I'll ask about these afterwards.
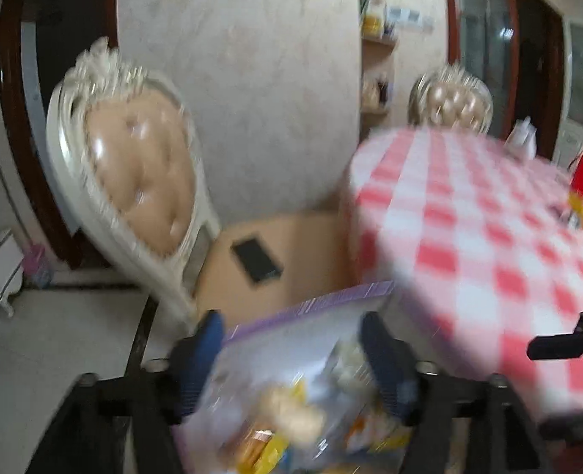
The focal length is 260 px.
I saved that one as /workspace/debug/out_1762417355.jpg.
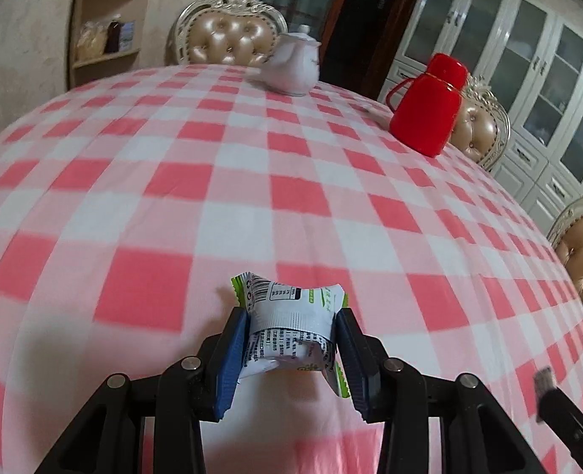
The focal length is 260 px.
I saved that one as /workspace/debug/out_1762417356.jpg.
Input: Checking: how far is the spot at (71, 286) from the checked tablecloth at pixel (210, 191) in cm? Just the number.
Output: 13.3
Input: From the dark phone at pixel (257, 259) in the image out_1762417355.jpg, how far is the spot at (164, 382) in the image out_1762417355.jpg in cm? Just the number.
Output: 56.2
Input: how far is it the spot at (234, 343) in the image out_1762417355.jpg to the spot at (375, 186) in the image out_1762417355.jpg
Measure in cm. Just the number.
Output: 34.4
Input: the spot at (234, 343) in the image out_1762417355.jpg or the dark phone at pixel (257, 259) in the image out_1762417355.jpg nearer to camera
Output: spot at (234, 343) in the image out_1762417355.jpg
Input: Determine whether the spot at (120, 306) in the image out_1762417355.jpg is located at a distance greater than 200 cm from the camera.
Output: No
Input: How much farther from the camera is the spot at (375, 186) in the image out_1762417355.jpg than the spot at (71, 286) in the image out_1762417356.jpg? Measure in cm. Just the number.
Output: 31.8
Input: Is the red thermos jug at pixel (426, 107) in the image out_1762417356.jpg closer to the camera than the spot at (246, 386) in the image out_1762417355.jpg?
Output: No
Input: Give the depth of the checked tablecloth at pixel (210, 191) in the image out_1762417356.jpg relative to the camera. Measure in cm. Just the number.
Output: 20.9
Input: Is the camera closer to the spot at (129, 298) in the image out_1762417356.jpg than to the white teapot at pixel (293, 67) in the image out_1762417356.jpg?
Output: Yes
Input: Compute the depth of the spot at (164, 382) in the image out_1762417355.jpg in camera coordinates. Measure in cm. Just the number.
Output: 7.3
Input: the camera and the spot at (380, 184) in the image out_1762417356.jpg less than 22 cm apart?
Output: No
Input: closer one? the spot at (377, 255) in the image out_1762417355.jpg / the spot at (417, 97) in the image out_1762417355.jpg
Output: spot at (377, 255) in the image out_1762417355.jpg
